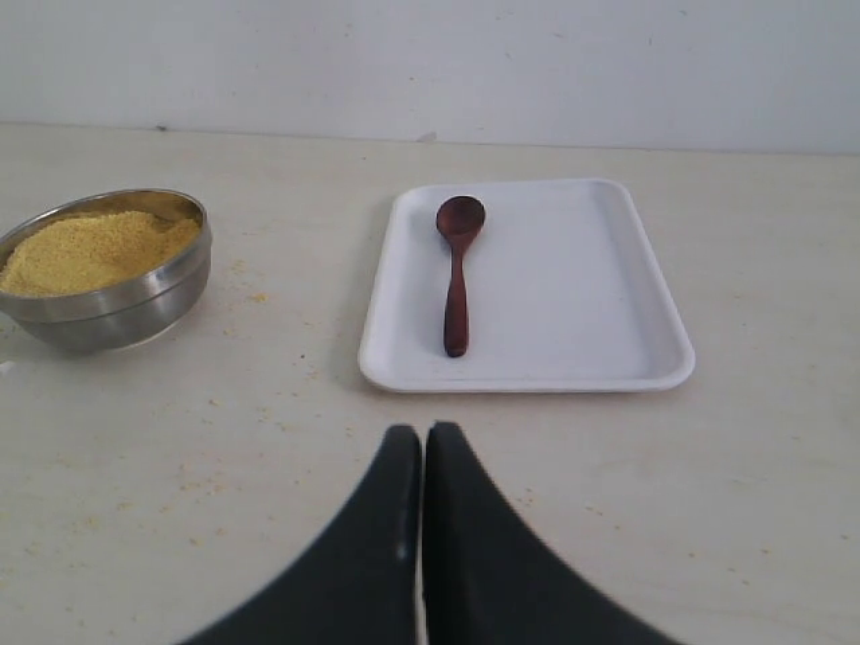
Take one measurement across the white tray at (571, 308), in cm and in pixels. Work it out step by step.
True size ≈ 19.6 cm
Opposite edges: (375, 285), (665, 285)
Size in pixels = 665 - 375 = 290 px
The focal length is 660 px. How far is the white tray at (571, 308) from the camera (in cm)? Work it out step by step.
Distance = focal length · true size / size in pixels = 660 · 19.6 / 290 = 44.6 cm
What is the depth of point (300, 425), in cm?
37.4
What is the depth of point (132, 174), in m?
0.68
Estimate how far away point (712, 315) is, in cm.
42.8
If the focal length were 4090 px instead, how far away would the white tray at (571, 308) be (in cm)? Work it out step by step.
Distance = focal length · true size / size in pixels = 4090 · 19.6 / 290 = 276.4 cm
